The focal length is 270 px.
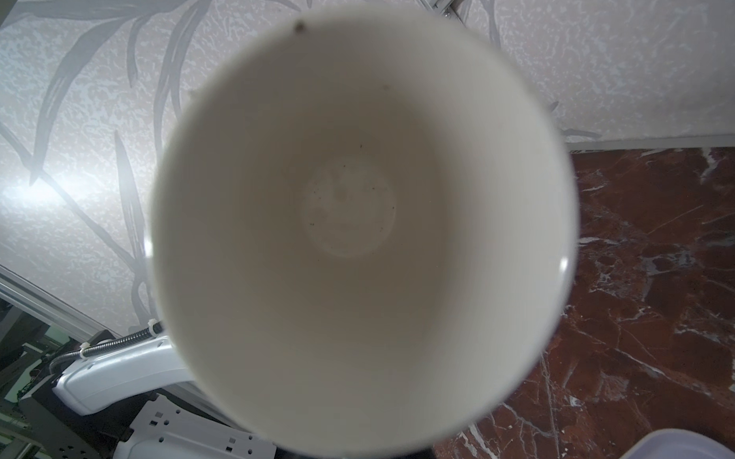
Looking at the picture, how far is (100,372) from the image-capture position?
26.9cm

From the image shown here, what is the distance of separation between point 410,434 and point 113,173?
0.753 meters

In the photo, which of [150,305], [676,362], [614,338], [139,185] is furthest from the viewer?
[150,305]

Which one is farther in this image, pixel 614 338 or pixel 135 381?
pixel 614 338

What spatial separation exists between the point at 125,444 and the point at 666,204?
746 millimetres

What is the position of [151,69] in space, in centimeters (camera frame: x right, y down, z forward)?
(-43.0, -29.9, 52.0)

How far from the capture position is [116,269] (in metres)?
0.595

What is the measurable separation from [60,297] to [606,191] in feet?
3.665

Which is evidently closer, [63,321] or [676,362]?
[676,362]

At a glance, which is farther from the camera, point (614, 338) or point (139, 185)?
point (139, 185)

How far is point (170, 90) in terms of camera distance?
1.752ft

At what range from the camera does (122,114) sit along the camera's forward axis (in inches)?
20.79

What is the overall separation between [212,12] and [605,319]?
804 millimetres

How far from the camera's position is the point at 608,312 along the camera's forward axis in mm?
338

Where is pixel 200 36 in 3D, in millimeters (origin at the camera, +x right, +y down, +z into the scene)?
(-332, -362, 522)

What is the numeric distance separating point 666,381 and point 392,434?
36.9 centimetres

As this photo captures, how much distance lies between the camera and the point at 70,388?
27.0 cm

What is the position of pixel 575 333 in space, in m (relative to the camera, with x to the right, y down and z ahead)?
(0.268, 0.126, 0.350)

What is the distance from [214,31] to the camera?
525 millimetres

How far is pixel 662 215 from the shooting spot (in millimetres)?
362

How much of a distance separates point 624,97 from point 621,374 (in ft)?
1.357

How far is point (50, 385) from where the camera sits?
0.885 ft

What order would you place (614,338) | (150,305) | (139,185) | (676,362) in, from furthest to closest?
1. (150,305)
2. (139,185)
3. (614,338)
4. (676,362)
